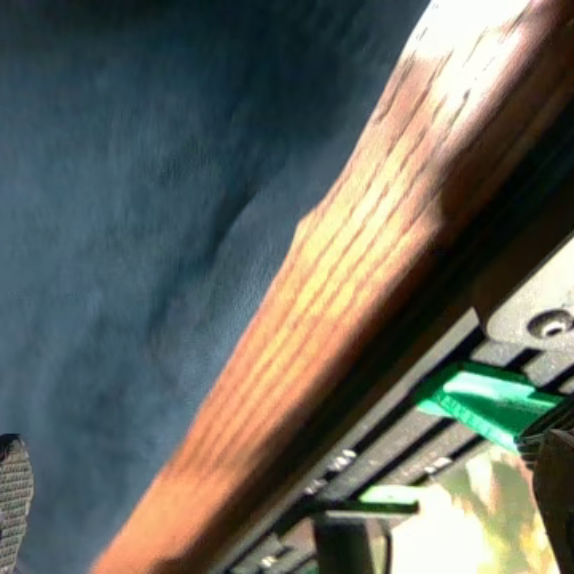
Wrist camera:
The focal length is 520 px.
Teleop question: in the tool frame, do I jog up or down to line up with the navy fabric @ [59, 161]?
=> Up.
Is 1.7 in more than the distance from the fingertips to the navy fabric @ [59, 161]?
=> Nope.
